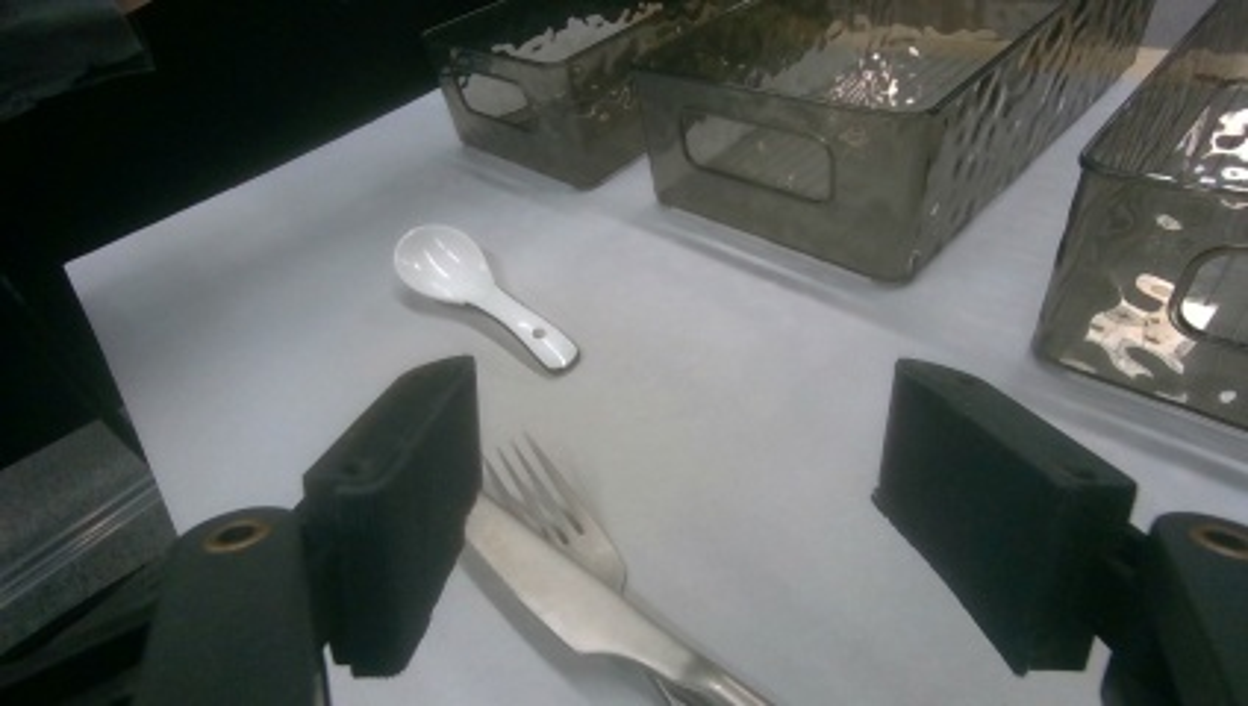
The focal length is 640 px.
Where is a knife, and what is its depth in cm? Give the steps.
Pixel: (596, 622)
Endpoints: (586, 651), (622, 601)
Apparent span = sqrt((622 - 586)^2 + (651 - 601)^2) = 62 px
Real span: about 1.7 cm
Distance from the camera = focal length * real span / apparent span = 640 * 1.7 / 62 = 17.5 cm
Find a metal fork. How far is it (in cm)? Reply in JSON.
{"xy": [531, 489], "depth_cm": 23.2}
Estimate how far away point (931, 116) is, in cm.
22.1
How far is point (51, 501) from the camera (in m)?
1.283
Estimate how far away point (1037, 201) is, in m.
0.294
